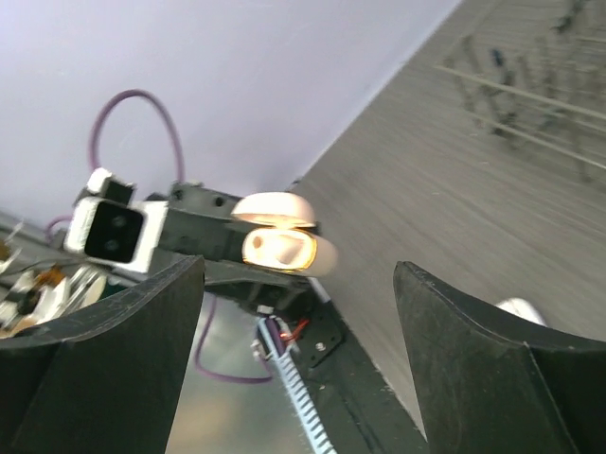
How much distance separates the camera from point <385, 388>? Roughly 43.5cm from the viewpoint.
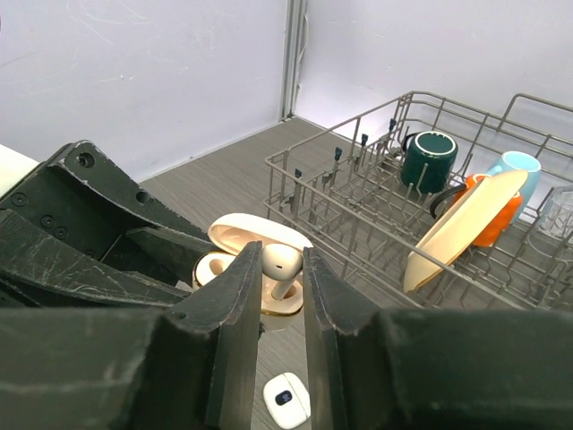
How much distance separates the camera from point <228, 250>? Roughly 16.7cm from the viewpoint.
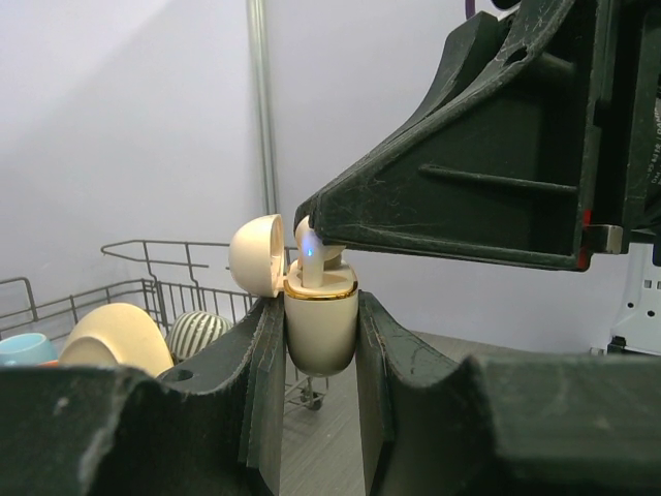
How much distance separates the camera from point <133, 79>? Roughly 73.4cm from the viewpoint.
